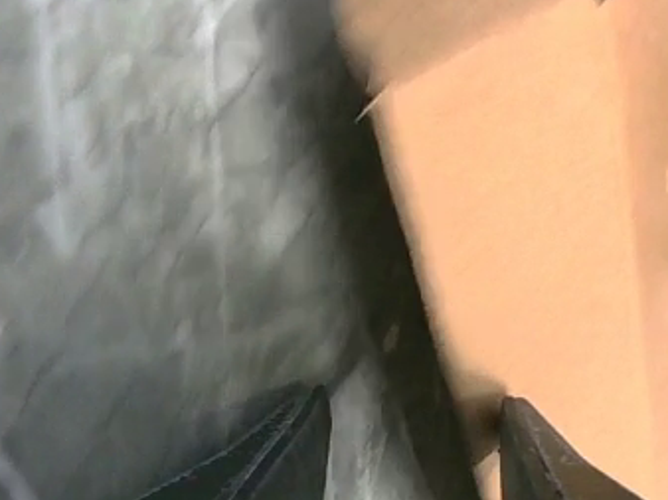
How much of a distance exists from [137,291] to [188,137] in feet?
0.082

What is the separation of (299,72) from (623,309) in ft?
0.289

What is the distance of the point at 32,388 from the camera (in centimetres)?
10.5

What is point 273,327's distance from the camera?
144 millimetres

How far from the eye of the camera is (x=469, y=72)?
0.403 feet

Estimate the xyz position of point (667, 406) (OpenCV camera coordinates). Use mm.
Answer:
(96, 45, 211)

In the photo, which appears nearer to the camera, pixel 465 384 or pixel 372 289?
pixel 465 384

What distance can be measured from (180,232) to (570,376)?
0.089 m

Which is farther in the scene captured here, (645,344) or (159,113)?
(645,344)

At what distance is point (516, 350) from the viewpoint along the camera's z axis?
15.0cm

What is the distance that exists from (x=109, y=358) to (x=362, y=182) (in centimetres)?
6.9

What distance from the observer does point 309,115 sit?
14.8 centimetres

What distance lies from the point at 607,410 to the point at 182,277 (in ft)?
0.357

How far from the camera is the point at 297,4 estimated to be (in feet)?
0.469

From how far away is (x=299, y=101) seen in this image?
0.476ft

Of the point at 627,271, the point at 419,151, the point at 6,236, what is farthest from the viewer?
the point at 627,271

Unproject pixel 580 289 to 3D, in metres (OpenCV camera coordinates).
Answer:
(0.051, 0.008, 0.157)

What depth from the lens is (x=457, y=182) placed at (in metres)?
0.129

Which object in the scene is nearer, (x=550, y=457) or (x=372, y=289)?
(x=550, y=457)

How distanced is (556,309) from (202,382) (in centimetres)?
7.1

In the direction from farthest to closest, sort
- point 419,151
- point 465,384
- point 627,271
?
point 627,271, point 465,384, point 419,151

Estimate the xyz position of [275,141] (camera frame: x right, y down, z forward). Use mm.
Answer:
(-10, -19, 141)

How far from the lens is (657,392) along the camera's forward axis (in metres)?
0.198
